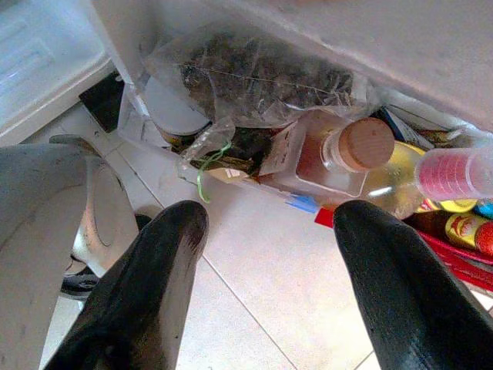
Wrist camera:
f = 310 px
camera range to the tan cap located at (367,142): 19 cm
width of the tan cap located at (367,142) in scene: 3 cm
